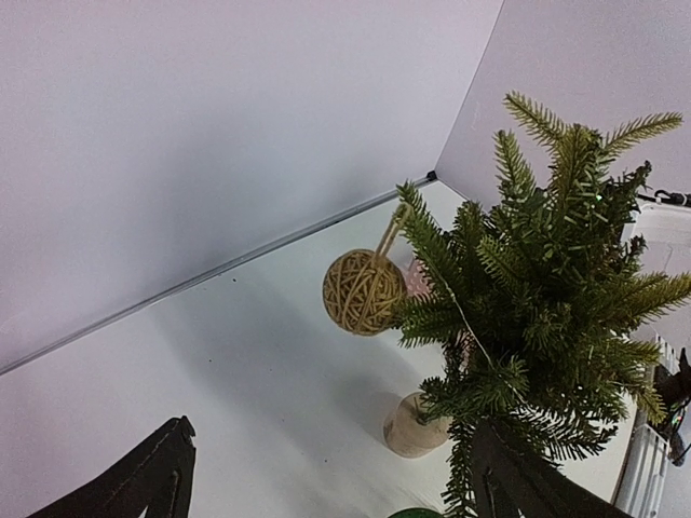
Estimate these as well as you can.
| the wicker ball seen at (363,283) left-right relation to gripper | right |
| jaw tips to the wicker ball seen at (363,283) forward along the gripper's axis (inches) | 4.9 |
